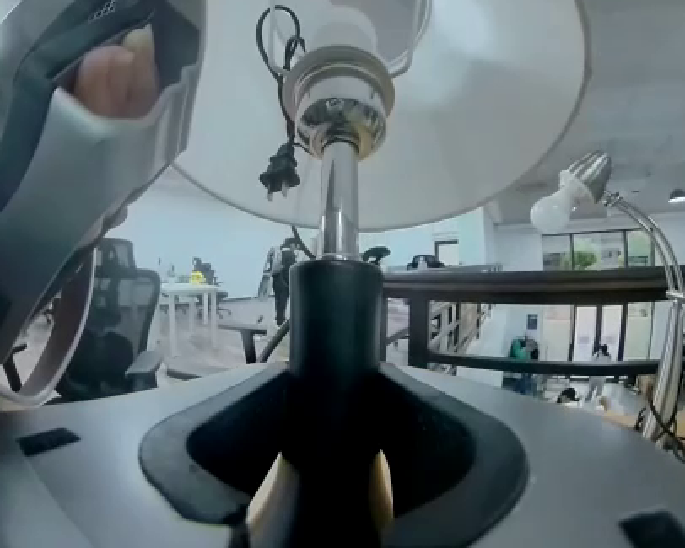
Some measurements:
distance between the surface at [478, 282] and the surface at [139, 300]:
126.9 cm
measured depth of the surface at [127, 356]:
87.9 cm
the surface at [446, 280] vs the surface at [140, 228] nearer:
The surface at [446, 280]
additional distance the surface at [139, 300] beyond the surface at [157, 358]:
20.7 cm
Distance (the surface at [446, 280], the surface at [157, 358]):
93.2 cm
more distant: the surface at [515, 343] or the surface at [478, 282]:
The surface at [515, 343]
